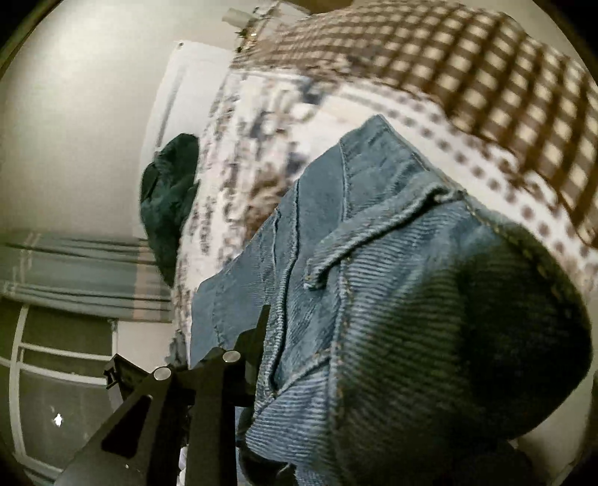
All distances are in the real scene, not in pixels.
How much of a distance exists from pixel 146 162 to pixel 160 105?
586mm

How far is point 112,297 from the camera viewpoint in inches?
67.63

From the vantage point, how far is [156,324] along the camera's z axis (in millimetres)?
1813

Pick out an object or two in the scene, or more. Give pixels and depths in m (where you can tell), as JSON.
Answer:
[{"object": "dark green cloth", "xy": [172, 194], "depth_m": 1.400}, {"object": "jeans", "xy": [392, 280]}]

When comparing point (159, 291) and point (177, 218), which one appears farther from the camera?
point (159, 291)

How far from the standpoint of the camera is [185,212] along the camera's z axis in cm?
139.0

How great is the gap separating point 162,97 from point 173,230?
1.245 m

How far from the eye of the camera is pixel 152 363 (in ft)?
5.065

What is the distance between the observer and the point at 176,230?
1532 millimetres

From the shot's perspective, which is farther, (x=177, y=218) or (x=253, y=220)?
(x=177, y=218)

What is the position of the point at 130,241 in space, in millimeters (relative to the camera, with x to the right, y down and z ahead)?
(-2075, -180, 2232)

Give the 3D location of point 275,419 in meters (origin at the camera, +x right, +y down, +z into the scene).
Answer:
(-0.009, 0.055, 0.063)

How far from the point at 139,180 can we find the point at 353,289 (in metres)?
2.566

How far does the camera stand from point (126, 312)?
1.710 metres

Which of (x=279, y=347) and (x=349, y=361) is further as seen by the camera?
(x=279, y=347)

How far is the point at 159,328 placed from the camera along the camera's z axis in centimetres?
179.9

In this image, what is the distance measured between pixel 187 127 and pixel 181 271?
1350 mm

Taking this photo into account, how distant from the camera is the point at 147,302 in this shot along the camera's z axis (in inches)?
74.27
